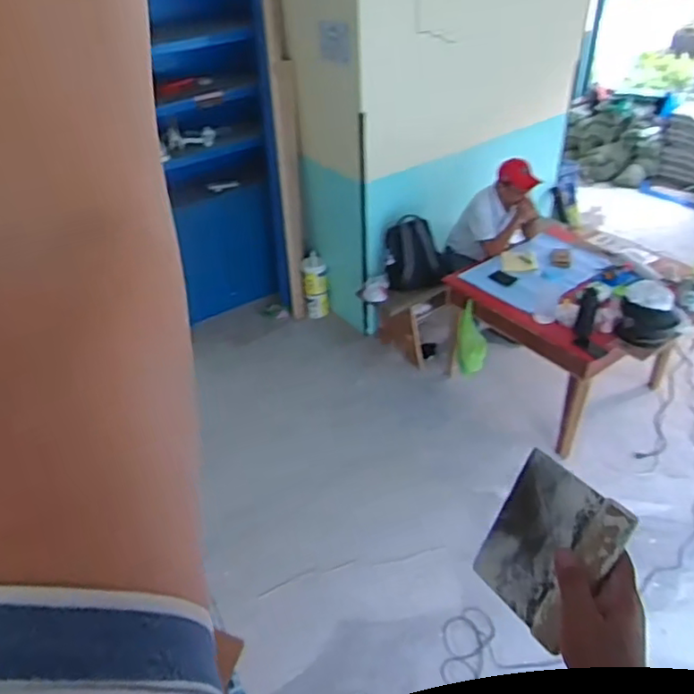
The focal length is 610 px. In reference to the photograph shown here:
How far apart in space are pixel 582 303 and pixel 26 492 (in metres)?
2.771

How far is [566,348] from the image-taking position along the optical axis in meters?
2.818

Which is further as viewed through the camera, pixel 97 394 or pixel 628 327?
pixel 628 327

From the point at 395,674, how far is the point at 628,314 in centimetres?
179.8

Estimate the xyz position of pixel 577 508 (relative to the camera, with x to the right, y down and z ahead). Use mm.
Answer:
(206, 145, 549)

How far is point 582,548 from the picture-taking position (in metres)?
0.532

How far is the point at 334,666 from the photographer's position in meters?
2.561

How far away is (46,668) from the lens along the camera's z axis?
158mm

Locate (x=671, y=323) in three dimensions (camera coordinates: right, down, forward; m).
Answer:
(1.369, -0.100, 2.590)

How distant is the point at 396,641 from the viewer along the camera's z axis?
2534 millimetres

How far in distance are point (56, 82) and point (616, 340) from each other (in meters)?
2.798

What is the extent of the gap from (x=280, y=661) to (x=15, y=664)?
278.9 cm

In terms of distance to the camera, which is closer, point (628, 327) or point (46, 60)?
point (46, 60)

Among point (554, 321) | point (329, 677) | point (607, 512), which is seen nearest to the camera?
point (607, 512)

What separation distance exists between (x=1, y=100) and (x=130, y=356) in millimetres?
85

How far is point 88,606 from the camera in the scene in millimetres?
163

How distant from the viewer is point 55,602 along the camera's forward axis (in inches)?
6.28

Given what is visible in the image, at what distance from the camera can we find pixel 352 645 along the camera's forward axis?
258.9cm

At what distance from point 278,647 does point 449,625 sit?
75.4cm

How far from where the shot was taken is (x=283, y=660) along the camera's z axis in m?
2.633

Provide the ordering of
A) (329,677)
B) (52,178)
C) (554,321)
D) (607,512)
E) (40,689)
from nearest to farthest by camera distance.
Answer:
(40,689)
(52,178)
(607,512)
(329,677)
(554,321)

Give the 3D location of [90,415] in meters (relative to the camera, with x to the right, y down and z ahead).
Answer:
(-0.081, 0.022, 0.195)

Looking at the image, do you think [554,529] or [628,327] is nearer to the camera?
[554,529]
